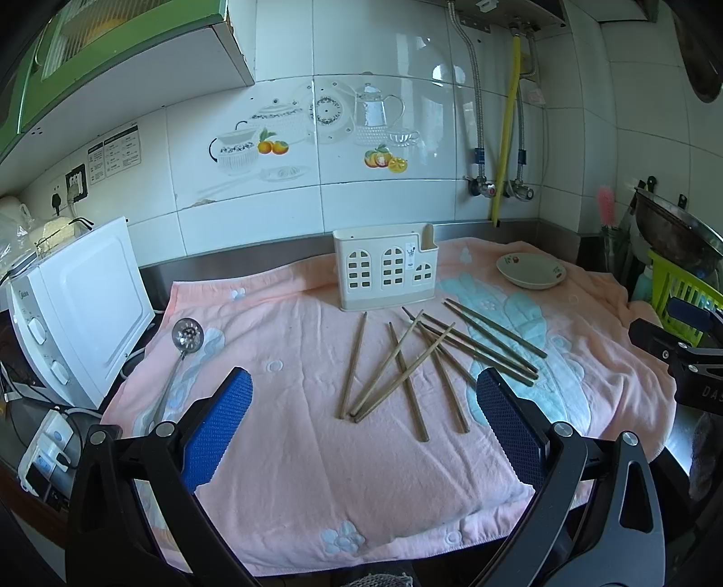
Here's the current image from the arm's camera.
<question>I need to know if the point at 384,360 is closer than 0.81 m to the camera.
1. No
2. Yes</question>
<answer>2.</answer>
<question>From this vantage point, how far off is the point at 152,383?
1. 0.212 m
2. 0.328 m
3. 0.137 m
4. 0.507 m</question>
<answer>2.</answer>
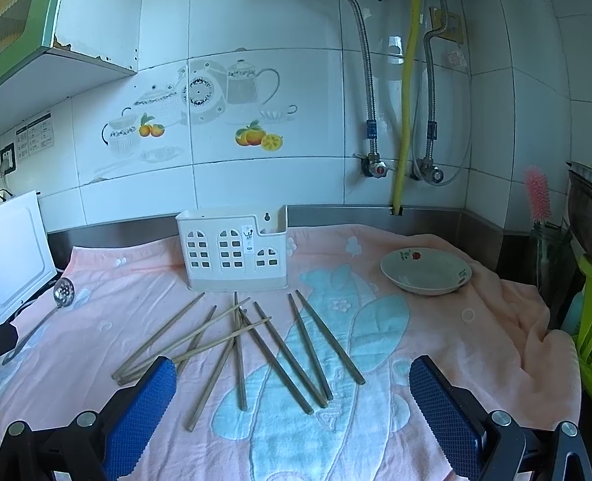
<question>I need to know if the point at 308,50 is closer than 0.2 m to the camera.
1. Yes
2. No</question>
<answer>2.</answer>
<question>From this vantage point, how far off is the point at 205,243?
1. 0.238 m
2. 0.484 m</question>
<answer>2.</answer>
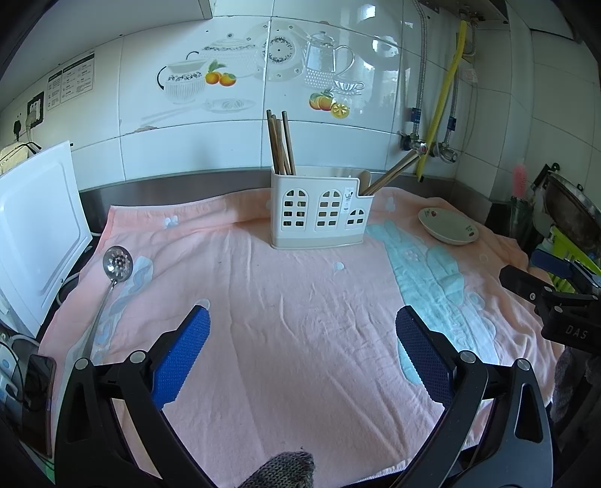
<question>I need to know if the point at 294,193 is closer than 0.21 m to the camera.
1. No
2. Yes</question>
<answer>1.</answer>
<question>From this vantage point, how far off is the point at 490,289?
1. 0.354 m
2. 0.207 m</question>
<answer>1.</answer>
